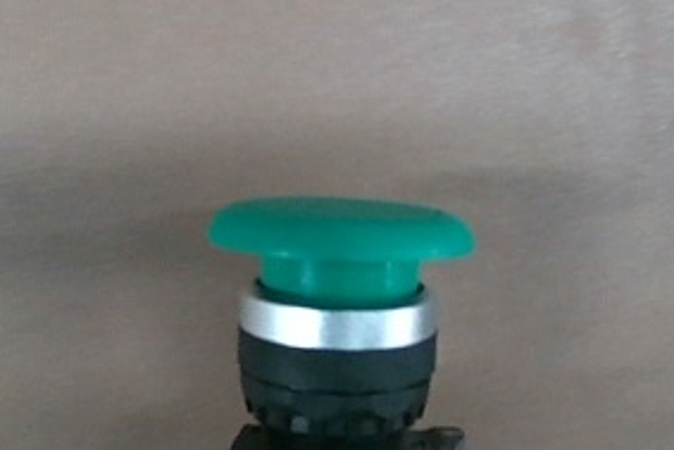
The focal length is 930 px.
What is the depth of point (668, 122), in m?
0.176
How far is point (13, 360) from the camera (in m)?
0.183
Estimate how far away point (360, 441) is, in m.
0.129
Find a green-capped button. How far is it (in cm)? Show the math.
Location: (332, 251)
Edges: (251, 253), (467, 253)
Apparent size = 467 − 251 = 216 px
Physical size ≈ 3.0 cm
Depth = focal length × physical size / apparent size = 930 × 3.0 / 216 = 12.9 cm
